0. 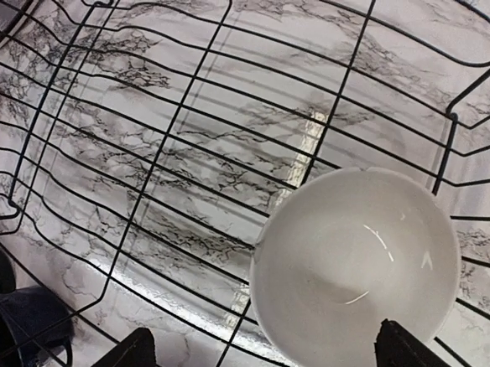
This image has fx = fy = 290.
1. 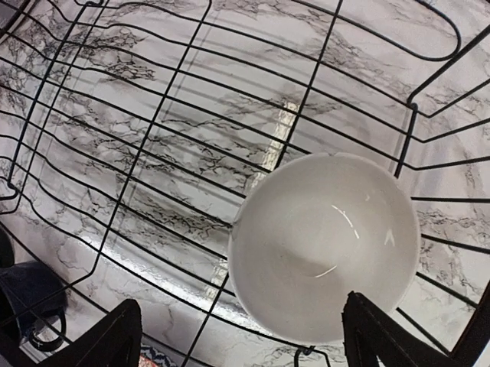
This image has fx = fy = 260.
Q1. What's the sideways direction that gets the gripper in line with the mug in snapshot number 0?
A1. left

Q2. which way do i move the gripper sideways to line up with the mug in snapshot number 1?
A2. left

